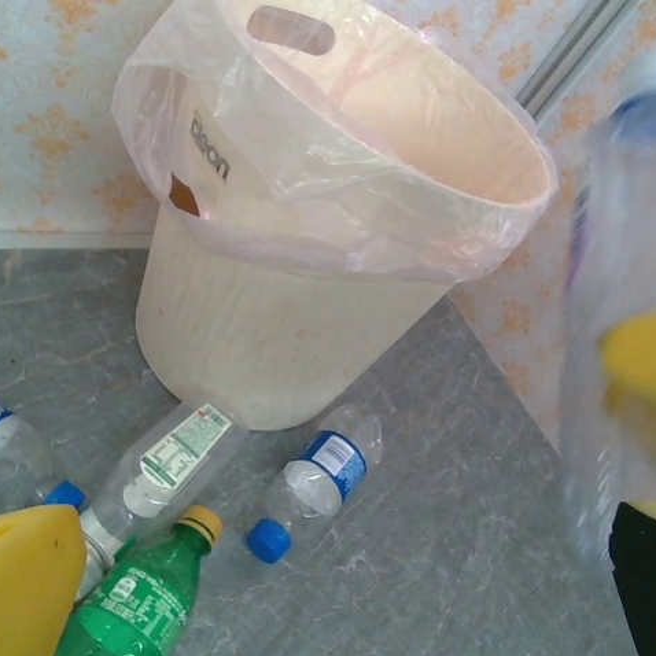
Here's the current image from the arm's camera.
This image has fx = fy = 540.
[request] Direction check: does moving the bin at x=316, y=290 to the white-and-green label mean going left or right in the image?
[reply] left
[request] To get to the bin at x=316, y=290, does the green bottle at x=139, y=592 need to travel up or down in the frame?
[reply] up
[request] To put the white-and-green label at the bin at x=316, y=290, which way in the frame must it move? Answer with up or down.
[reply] up
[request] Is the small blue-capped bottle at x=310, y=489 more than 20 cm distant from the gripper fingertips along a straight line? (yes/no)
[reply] yes
